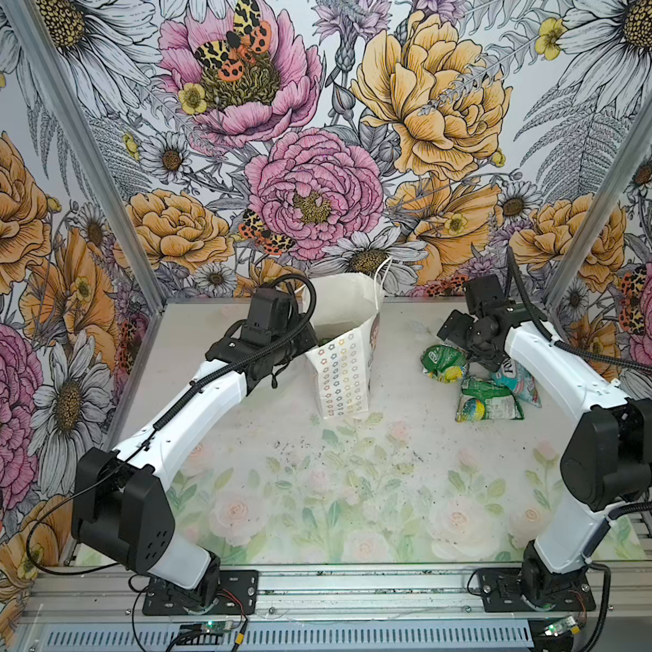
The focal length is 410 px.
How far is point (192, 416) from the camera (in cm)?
49.9
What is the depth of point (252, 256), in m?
1.157
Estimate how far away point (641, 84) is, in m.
0.835
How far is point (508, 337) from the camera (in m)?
0.637
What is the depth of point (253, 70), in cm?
81.3
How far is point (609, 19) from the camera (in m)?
0.756
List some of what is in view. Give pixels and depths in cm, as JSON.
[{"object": "green snack packet", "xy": [500, 403], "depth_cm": 95.5}, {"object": "aluminium front rail", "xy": [303, 608], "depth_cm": 74.7}]
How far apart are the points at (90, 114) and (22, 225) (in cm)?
30.2
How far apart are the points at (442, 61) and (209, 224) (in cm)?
65.3
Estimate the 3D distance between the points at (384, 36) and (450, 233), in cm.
48.4
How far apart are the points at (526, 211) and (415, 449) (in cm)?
66.2
